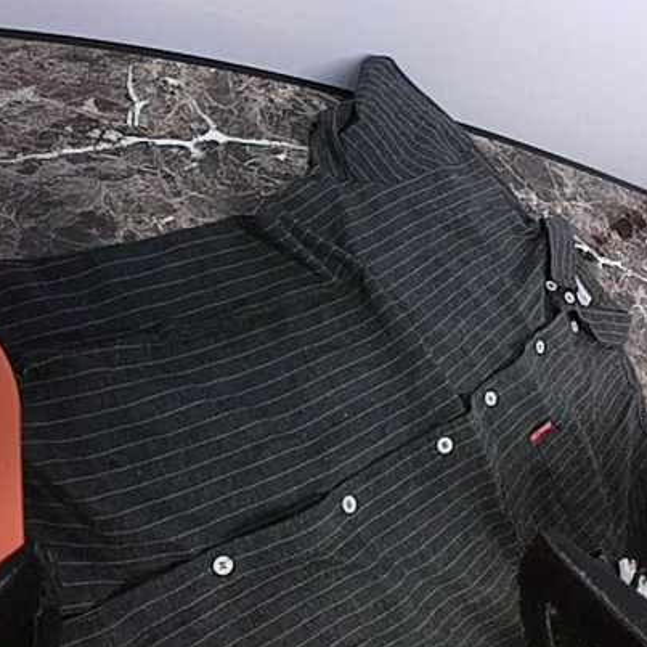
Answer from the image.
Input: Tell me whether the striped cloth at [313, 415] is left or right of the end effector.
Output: Right, as far as I can tell.
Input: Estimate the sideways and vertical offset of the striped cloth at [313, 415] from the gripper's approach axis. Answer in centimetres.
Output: Go 1.8 centimeters right and 13.4 centimeters down.
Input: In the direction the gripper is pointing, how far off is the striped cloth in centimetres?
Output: Still 22.3 centimeters.
